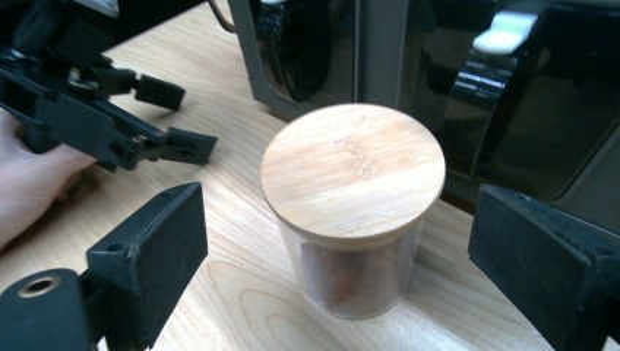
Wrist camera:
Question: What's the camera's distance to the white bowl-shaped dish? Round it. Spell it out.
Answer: Can't see any white bowl-shaped dish

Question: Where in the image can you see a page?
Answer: Not in frame

